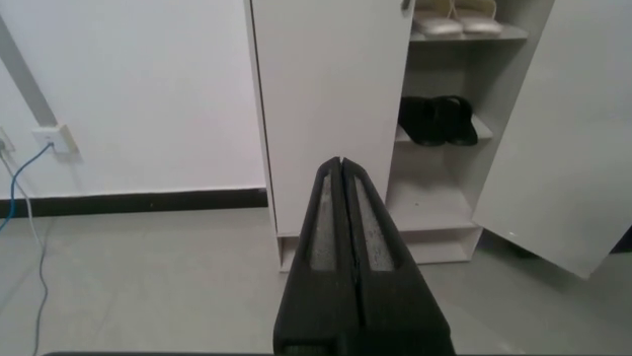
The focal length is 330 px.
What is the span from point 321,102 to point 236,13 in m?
0.37

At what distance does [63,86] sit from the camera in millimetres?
891

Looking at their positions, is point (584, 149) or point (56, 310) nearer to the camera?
point (584, 149)

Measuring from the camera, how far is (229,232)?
106.6cm

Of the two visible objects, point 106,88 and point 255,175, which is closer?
point 106,88

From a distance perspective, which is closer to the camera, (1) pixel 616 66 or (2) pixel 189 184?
(1) pixel 616 66

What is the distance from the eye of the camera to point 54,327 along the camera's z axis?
0.84m

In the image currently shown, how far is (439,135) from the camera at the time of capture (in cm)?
78.7

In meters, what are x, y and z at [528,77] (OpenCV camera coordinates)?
(0.424, -0.200, 0.663)

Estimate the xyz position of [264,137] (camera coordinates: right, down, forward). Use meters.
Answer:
(-0.104, -0.081, 0.671)

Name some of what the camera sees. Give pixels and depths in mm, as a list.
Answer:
- smooth white cabinet [330,98]: 649 mm

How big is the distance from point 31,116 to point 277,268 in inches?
32.12

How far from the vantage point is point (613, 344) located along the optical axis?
0.81 meters

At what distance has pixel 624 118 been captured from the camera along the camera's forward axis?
1.953 ft

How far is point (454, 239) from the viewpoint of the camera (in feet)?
3.35

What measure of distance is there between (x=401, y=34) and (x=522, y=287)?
0.79 metres

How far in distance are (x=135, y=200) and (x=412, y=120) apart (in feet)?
3.01

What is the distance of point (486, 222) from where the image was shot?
0.87m
